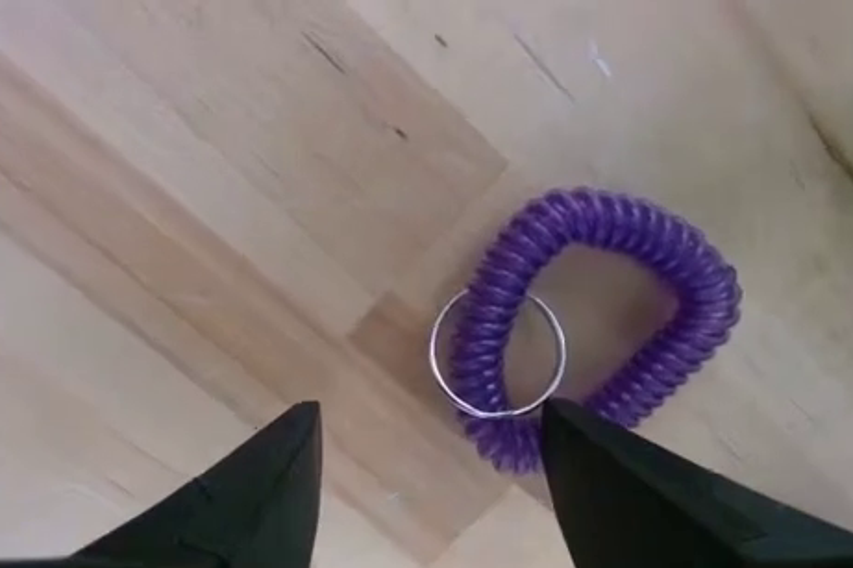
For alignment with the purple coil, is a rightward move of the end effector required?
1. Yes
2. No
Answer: 1. Yes
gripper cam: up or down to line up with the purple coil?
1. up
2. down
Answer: 1. up
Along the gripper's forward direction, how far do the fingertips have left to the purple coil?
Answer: 0.6cm
